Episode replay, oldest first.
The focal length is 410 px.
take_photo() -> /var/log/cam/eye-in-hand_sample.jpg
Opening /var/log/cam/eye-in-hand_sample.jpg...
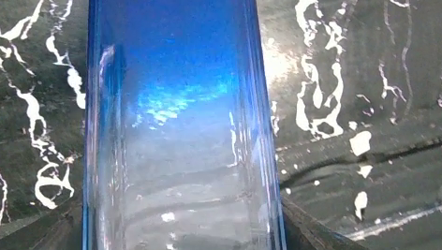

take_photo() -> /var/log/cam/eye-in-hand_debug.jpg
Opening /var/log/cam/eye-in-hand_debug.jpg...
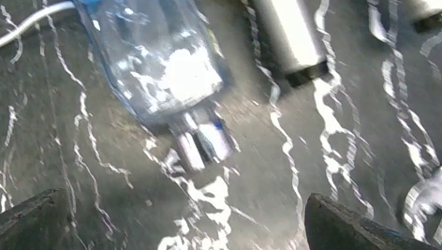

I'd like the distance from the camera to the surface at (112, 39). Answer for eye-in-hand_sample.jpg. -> Approximately 14.0 centimeters.
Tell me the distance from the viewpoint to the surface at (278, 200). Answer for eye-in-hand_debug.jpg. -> It's roughly 29.5 centimeters from the lens.
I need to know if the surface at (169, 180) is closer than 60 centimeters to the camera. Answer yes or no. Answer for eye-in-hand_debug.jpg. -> Yes
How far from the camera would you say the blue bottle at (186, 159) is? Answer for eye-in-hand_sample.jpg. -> It's 12.2 centimeters away.
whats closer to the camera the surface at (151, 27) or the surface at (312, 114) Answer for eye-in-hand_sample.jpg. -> Going with the surface at (151, 27).
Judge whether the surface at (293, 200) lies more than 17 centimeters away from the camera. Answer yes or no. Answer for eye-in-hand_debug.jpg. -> Yes
